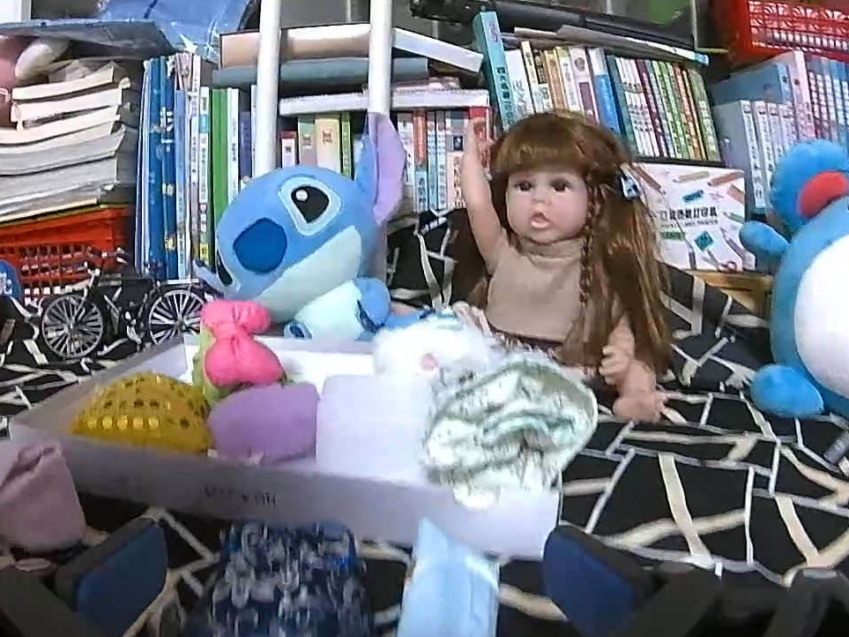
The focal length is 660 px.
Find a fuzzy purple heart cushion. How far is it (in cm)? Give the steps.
Position in the image: (268, 423)
Edge pixels: (208, 429), (317, 419)
Size in the image = √((317 - 208)² + (429 - 419)²) = 109 px
Physical size ≈ 6.1 cm
Depth = focal length × physical size / size in the image = 660 × 6.1 / 109 = 36.9 cm
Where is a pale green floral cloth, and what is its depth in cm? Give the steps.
Position in the image: (502, 430)
Edge pixels: (427, 471), (591, 392)
Size in the image = √((591 - 427)² + (471 - 392)²) = 182 px
Physical size ≈ 8.6 cm
Depth = focal length × physical size / size in the image = 660 × 8.6 / 182 = 31.2 cm
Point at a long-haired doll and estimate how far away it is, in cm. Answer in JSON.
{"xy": [562, 228], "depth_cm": 46.3}
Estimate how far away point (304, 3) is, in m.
0.783
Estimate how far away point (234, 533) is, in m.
0.254
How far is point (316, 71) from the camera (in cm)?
57.9
